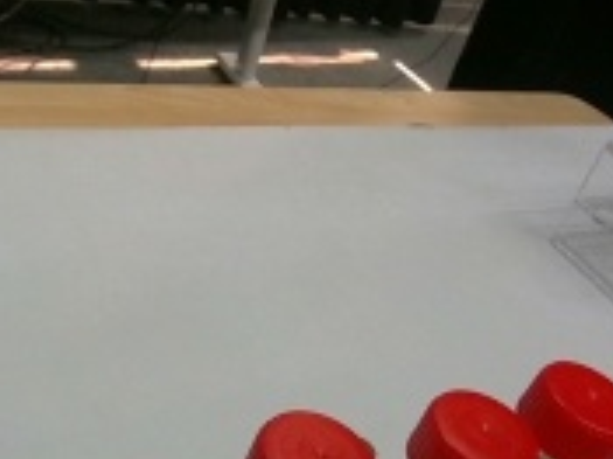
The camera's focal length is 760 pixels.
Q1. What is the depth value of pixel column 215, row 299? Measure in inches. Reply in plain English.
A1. Pixel column 215, row 299 lies at roughly 13.9 inches from the camera.

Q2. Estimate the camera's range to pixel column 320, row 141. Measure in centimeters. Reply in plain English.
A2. Measured from the camera, pixel column 320, row 141 is 51.7 centimeters away.

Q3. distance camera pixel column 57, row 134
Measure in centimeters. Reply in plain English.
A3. The camera sees pixel column 57, row 134 at a depth of 43.2 centimeters.

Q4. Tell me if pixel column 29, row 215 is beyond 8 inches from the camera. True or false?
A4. True

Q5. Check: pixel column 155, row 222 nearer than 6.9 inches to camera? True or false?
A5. False

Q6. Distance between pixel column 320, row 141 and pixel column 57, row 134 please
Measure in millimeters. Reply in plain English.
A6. The Euclidean distance from pixel column 320, row 141 to pixel column 57, row 134 measures 175 millimeters.

